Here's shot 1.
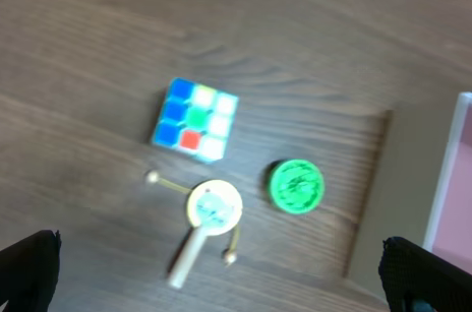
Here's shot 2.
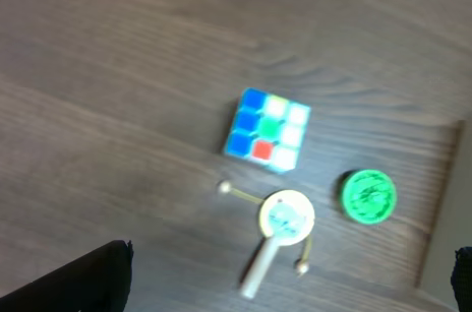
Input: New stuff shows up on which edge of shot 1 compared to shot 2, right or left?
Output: Right
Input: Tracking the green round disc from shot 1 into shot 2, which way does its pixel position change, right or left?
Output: Right
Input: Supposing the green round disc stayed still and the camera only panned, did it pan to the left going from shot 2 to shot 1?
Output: No
